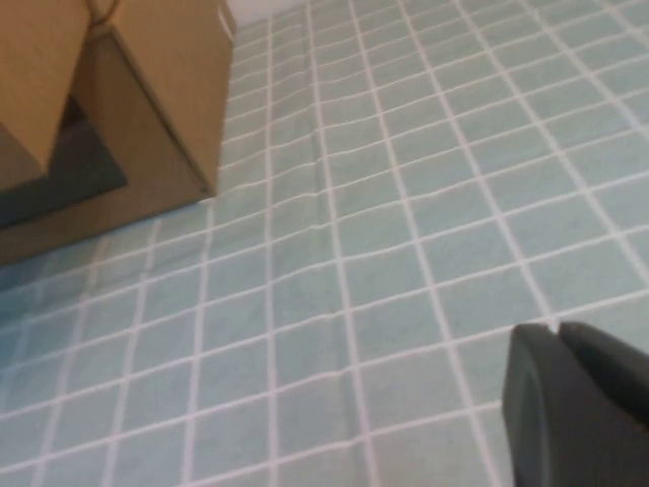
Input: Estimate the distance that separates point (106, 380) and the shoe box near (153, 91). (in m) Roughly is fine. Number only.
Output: 0.19
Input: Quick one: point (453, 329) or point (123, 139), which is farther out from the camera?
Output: point (123, 139)
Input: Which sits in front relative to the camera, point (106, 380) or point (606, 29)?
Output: point (106, 380)
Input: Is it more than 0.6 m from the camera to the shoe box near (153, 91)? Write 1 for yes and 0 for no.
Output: 0
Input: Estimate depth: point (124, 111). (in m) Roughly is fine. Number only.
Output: 0.42
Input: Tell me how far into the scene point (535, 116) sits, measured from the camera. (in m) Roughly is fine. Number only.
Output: 0.39
